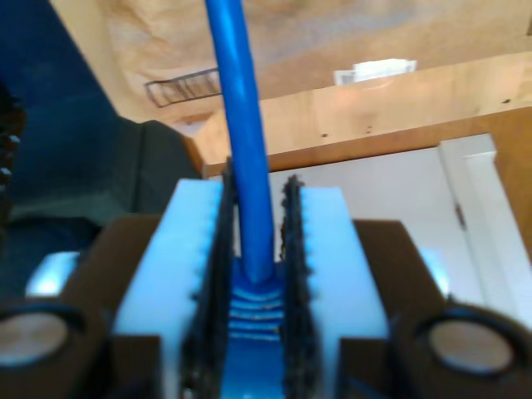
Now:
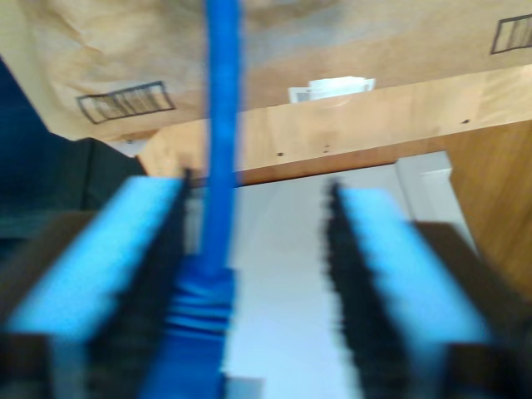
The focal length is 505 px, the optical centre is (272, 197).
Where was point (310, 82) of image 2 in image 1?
[354, 65]
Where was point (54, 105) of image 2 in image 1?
[124, 91]
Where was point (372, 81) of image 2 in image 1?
[414, 62]
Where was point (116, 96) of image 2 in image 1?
[179, 82]
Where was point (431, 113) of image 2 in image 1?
[472, 93]
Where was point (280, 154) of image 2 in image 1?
[324, 135]
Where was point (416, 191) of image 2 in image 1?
[459, 175]
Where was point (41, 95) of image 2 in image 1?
[112, 82]
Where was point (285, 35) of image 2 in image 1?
[332, 22]
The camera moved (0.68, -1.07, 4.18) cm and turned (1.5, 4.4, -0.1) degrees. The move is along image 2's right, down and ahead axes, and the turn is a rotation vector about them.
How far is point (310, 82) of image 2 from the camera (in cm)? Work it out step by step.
Same point in image 1: (354, 65)
Lens distortion: small
Corrected for the turn = (354, 65) rotated by (-1.5, -4.4, 0.1) degrees = (314, 80)
Parallax in x = 314 − 310 = 4 px, too small to triangulate
Depth by eye ≈ 43.4 cm
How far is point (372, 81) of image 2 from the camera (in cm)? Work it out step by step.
Same point in image 1: (414, 62)
Lens distortion: small
Corrected for the turn = (414, 62) rotated by (-1.5, -4.4, 0.1) degrees = (372, 79)
Parallax in y = 79 − 81 = -2 px, too small to triangulate
Depth by eye ≈ 43.9 cm
